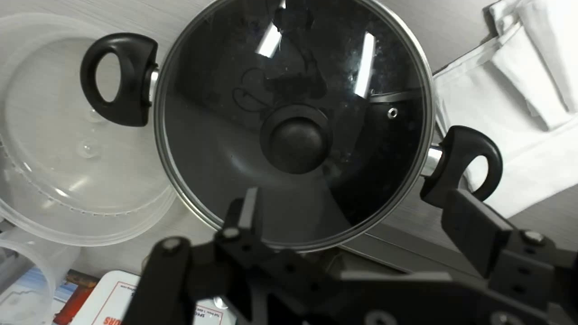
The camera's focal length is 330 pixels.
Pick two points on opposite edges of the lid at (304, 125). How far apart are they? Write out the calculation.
Physical span ≈ 23.9 cm
Edge pixels: (156, 125), (432, 125)
Apparent span = 432 − 156 = 276 px
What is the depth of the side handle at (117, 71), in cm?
28.9
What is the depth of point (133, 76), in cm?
28.5
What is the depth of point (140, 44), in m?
0.28
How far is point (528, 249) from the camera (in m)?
0.11
